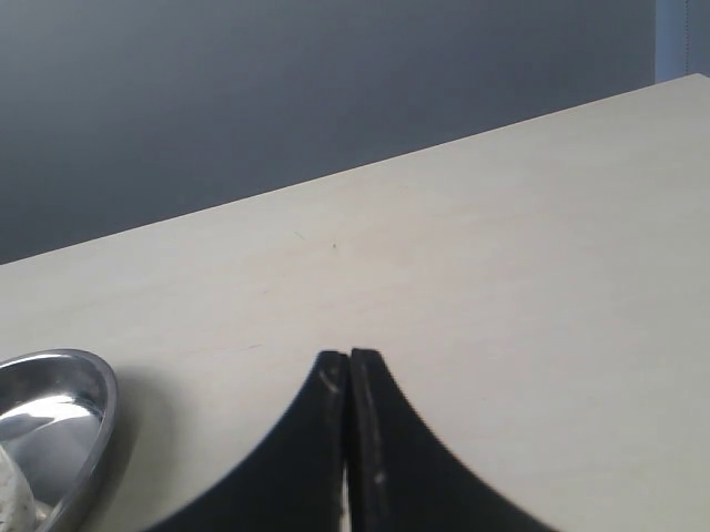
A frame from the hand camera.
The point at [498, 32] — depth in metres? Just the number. 0.816
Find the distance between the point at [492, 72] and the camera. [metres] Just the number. 0.848
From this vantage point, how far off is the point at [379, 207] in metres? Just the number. 0.536
